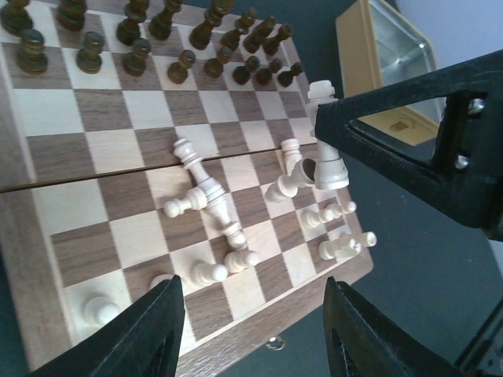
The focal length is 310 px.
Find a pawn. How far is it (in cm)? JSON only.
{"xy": [177, 71], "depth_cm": 23.2}
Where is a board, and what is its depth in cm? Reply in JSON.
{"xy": [84, 125], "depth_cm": 19.2}
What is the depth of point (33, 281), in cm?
15.7
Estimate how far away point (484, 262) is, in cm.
54.7
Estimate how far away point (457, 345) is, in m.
0.419
